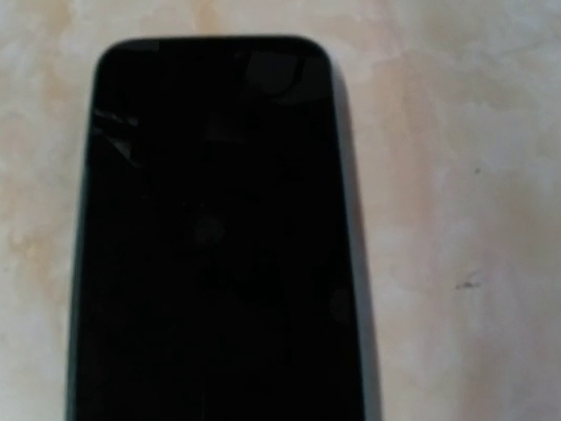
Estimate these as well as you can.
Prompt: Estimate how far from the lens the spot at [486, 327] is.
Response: approximately 14.0 cm

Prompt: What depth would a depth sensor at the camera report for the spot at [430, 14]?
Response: approximately 18.2 cm

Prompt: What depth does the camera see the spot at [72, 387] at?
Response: approximately 11.7 cm

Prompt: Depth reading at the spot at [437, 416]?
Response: approximately 13.0 cm

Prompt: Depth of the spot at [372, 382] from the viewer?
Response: approximately 13.2 cm

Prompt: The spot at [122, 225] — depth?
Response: approximately 13.2 cm

